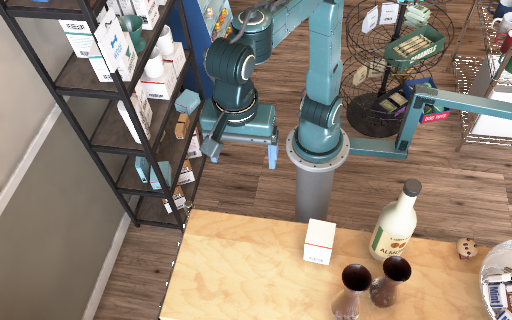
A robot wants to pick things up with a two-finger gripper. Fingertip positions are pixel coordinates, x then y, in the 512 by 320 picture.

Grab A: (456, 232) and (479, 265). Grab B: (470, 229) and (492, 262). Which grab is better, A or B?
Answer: A

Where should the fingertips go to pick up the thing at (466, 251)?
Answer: [[452, 240], [479, 260]]

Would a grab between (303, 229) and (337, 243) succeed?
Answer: Yes

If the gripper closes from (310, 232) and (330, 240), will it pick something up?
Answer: No

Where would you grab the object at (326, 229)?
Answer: [[302, 235], [337, 242]]

